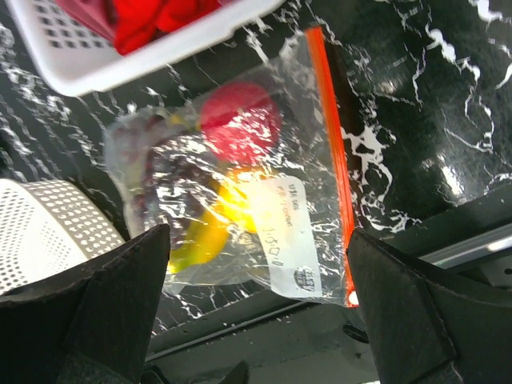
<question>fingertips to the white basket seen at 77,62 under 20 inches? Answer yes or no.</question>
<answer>Yes.</answer>
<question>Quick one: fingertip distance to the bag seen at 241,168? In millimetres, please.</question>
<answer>About 142 millimetres.</answer>
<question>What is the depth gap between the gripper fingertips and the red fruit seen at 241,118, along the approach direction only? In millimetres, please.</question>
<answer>About 141 millimetres.</answer>
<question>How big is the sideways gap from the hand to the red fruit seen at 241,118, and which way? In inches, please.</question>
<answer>Left: 0.5 inches.</answer>
